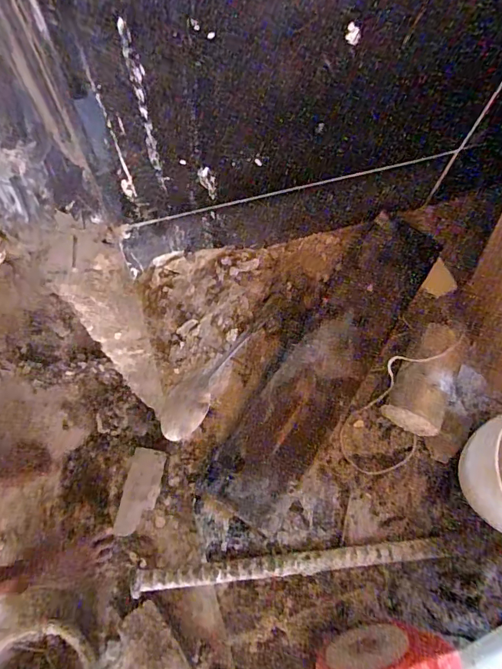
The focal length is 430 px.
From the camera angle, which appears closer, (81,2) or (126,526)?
(81,2)

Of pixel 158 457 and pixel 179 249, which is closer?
pixel 179 249

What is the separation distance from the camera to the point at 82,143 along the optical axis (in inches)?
9.83

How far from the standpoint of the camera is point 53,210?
0.964 feet

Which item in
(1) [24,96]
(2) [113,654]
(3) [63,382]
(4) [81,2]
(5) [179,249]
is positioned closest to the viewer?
(4) [81,2]

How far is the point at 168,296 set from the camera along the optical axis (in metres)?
0.377

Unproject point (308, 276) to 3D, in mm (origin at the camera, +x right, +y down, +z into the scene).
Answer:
(54, -54, 407)

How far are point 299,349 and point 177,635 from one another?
0.827m

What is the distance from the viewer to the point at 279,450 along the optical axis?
13.65 inches

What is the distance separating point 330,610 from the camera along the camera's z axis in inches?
12.49

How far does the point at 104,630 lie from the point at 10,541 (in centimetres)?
29.1

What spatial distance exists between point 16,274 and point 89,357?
30.5cm

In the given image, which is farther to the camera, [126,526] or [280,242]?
[126,526]

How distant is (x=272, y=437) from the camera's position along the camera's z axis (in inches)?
13.85

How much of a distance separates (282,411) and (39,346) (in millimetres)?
968

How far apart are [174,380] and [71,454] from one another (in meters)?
0.811

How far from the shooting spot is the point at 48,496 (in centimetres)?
101.8

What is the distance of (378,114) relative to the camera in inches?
13.59

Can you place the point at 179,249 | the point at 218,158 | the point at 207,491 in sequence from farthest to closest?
the point at 179,249 > the point at 207,491 > the point at 218,158

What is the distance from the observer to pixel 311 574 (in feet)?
1.064

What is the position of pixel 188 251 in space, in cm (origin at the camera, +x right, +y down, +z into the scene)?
(-5.4, -7.2, 37.7)

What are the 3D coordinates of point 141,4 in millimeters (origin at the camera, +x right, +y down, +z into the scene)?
(-49, -148, 195)

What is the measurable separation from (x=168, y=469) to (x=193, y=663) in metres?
0.399
